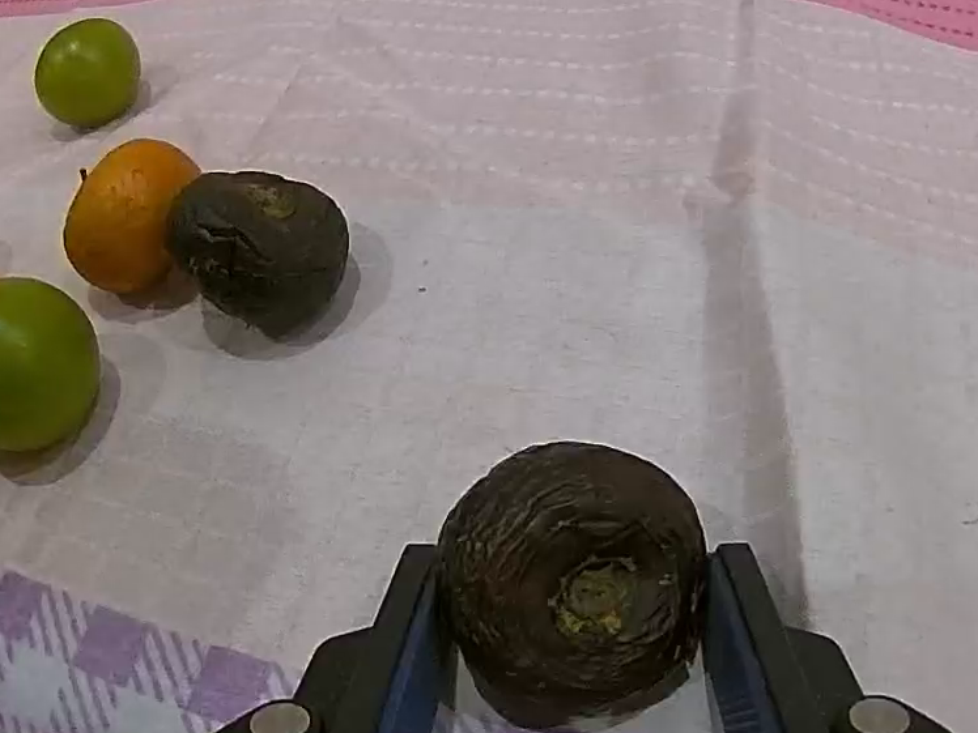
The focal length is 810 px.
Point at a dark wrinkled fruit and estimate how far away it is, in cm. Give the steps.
Location: (575, 545)
Edge pixels: (442, 604), (705, 558)
Apparent span = √((705 − 442)² + (604 − 558)²) = 267 px
True span ≈ 3.7 cm
Depth = focal length × true span / apparent span = 810 × 3.7 / 267 = 11.2 cm
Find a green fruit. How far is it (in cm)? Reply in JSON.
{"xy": [16, 344], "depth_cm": 12.4}
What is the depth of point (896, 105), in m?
0.21
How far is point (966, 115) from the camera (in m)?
0.21
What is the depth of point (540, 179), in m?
0.19
